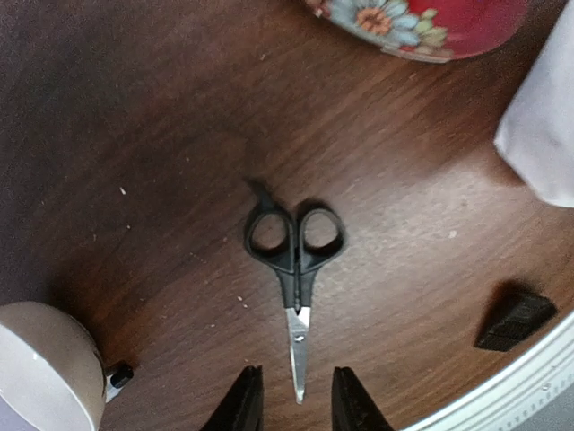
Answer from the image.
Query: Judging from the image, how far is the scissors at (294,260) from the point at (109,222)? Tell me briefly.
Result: roughly 11.4 cm
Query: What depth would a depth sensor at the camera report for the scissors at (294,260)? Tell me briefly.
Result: Around 16.3 cm.
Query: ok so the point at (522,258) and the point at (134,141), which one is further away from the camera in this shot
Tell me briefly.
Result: The point at (522,258), I'd say.
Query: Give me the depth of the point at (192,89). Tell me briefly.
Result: Approximately 14.0 cm.
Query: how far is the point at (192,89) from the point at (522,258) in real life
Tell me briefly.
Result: About 23.5 cm, straight-line.
